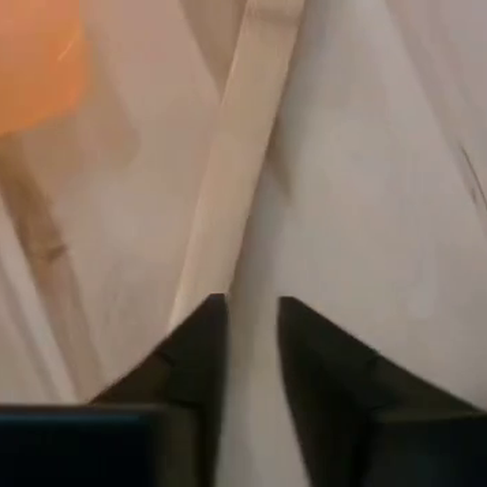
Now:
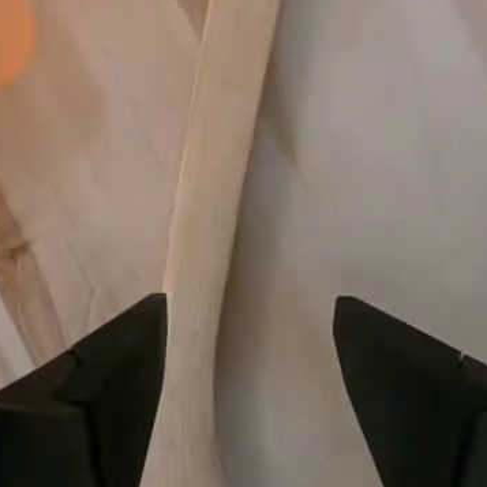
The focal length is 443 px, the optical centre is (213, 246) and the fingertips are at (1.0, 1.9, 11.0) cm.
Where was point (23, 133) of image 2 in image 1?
[69, 156]
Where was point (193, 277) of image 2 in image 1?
[202, 286]
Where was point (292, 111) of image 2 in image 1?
[290, 157]
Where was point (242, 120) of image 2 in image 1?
[251, 161]
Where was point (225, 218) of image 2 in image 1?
[234, 238]
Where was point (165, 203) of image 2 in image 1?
[183, 223]
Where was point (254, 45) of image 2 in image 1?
[264, 104]
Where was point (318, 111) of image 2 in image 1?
[311, 159]
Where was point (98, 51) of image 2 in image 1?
[136, 97]
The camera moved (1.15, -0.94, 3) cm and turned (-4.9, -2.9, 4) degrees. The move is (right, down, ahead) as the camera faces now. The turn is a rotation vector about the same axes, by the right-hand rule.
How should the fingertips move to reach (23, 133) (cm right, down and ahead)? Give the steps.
Same point in image 1: (69, 156)
Lens distortion: small
With the camera's turn undone = (69, 156) rotated by (4.9, 2.9, -4) degrees = (84, 127)
Parallax in x = 84 − 23 = 61 px
Pixels from centre = 84 − 213 = -129 px
Depth = (focal length × move right − pixels from centre × move ahead) ÷ parallax = (443 × 1.15 − (-129) × 3) ÷ 61 = (509.45 − (-387)) ÷ 61 = 896.45 ÷ 61 = 14.7 cm
Right of the camera = (x − centre x) × depth ÷ focal length = (23 − 213) × 14.7 ÷ 443 = -6.3 cm
Down from the camera = (y − centre y) × depth ÷ focal length = (133 − 246) × 14.7 ÷ 443 = -3.7 cm
Offset = (right, down, depth) − fingertips = (-6.3, -3.7, 14.7) − (1.0, 1.9, 11.0) = (-7.3, -5.6, 3.7) cm
Between the fingers? no
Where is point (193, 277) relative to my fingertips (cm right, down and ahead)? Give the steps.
Same point in image 1: (202, 286)
Lens distortion: small
With the camera's turn undone = (202, 286) rotated by (4.9, 2.9, -4) degrees = (226, 248)
Parallax in x = 226 − 193 = 33 px
Pixels from centre = 226 − 213 = 13 px
Depth = (focal length × move right − pixels from centre × move ahead) ÷ parallax = (443 × 1.15 − 13 × 3) ÷ 33 = (509.45 − 39) ÷ 33 = 470.45 ÷ 33 = 14.3 cm
Right of the camera = (x − centre x) × depth ÷ focal length = (193 − 213) × 14.3 ÷ 443 = -0.6 cm
Down from the camera = (y − centre y) × depth ÷ focal length = (277 − 246) × 14.3 ÷ 443 = 1.0 cm
Offset = (right, down, depth) − fingertips = (-0.6, 1.0, 14.3) − (1.0, 1.9, 11.0) = (-1.6, -0.9, 3.3) cm
Between the fingers? no
